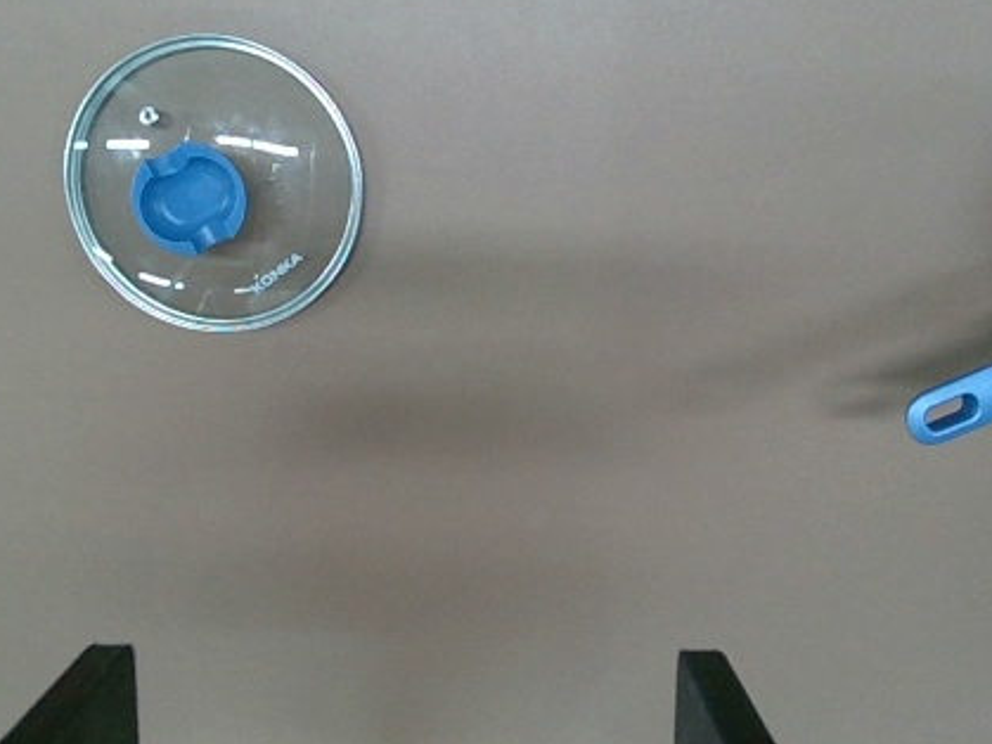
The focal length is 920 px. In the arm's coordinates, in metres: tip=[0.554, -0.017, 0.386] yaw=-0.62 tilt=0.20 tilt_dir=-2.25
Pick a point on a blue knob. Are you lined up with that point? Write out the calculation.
Blue knob: at (190, 190)
Going straight down, the gripper lands at: (457, 234)
Error right in the picture ~ -0.141 m
Error up in the picture ~ 0.036 m
Picture right, in the arm's axes = (cos(yaw), sin(yaw)) = (cos(-0.62), sin(-0.62)) = (0.814, -0.581)
Picture up, in the arm's axes = (-sin(yaw), cos(yaw)) = (0.581, 0.814)
Move = error right * picture right + error up * picture up = -0.141 * (0.814, -0.581) + 0.036 * (0.581, 0.814) = (-0.094, 0.111) m
Target = tip + move = (0.554, -0.017) + (-0.094, 0.111) = (0.460, 0.094) m
Length of the move = sqrt((-0.094)**2 + 0.111**2) = 0.145 m
Lined up (within 0.02 m)? 0.145 >= 0.02, so no
